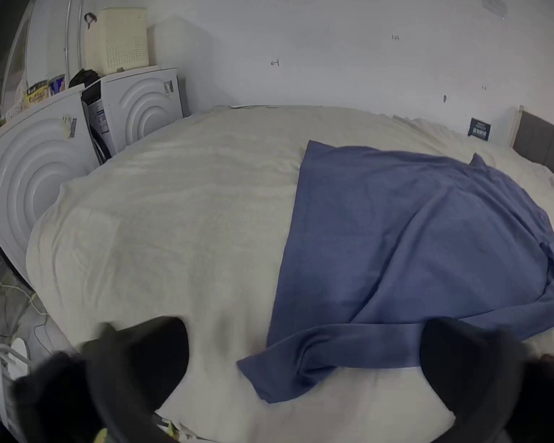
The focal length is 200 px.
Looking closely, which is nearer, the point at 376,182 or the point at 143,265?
the point at 143,265

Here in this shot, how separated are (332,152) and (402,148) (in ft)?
0.724

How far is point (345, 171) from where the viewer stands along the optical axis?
0.341 m

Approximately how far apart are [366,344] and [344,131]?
57.9 cm

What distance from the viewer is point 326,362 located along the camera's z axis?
12.9 centimetres

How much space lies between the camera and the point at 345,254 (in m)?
0.210

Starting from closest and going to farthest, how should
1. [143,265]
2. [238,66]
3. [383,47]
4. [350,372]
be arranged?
[350,372], [143,265], [383,47], [238,66]

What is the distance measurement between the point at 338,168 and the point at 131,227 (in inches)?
14.16

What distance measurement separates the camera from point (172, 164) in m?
0.435

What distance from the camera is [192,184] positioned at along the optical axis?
34.9 cm

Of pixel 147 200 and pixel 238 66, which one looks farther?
pixel 238 66

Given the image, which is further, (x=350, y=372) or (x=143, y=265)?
(x=143, y=265)

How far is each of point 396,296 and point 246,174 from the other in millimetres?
299

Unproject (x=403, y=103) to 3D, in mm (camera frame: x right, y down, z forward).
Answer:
(677, -657, 856)

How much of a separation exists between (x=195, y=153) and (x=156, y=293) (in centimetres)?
36.9

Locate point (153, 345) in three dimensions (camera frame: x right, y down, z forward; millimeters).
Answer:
(-44, 42, 55)

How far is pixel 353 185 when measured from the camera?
30.6 centimetres

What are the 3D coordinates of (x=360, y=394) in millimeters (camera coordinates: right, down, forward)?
(59, 133, 110)

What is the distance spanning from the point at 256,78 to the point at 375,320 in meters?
1.270

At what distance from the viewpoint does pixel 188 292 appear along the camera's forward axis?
19.0 centimetres

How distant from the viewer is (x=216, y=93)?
1.111 m

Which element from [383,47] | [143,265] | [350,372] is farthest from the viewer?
[383,47]

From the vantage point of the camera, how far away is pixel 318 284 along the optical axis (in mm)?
187
